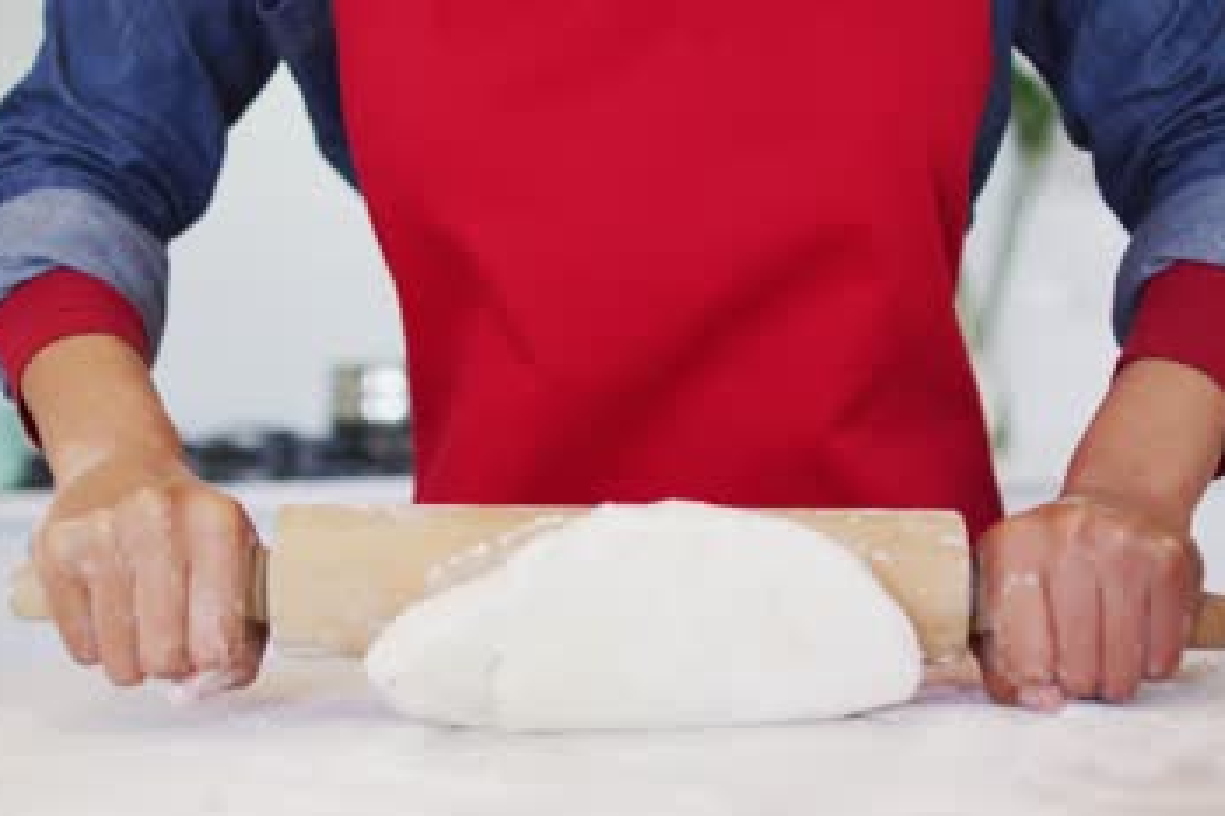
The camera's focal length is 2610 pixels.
Whats the length of the ball of dough at pixel column 652, row 628
(a) 35.9 cm
(b) 18.0 cm
(b)

Can you tell how far the ball of dough at pixel column 652, row 628 is from the camera?
(a) 131.2 cm
(b) 59.2 cm
(c) 195.2 cm
(d) 88.1 cm
(d)

